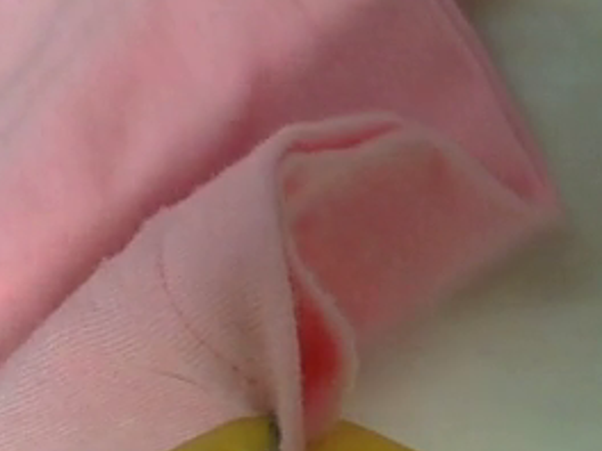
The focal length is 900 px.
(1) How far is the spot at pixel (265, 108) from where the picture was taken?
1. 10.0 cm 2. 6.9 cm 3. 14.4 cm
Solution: 3.
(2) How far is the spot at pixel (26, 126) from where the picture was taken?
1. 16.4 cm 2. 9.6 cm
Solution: 1.
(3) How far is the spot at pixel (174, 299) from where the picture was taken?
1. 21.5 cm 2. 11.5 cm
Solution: 2.
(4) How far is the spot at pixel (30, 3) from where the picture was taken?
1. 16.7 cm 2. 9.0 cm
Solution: 1.
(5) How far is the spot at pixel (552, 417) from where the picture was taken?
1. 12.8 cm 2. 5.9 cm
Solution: 1.
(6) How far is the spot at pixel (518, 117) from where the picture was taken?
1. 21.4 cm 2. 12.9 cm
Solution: 2.
